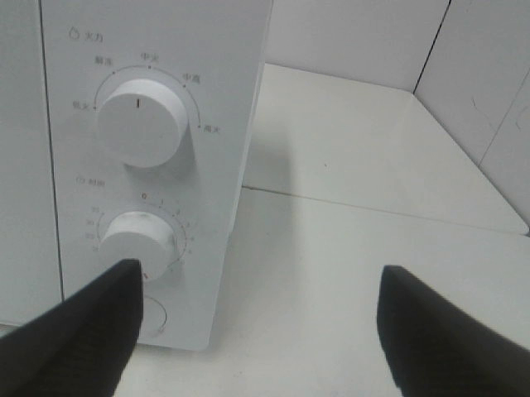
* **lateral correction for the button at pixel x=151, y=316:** left
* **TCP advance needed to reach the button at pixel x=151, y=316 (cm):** 11
